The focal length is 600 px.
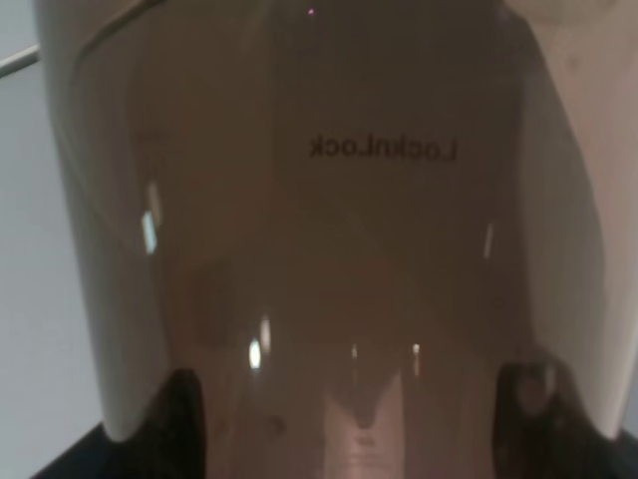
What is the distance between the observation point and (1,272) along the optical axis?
0.299m

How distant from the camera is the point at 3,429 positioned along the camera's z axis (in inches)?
12.20
